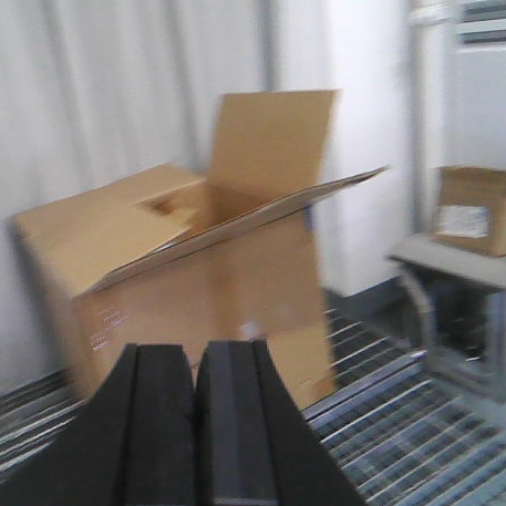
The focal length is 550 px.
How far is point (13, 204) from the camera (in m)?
1.404
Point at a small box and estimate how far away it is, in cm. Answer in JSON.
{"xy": [484, 210], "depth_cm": 132.3}
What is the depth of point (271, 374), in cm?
9.7
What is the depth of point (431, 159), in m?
1.584
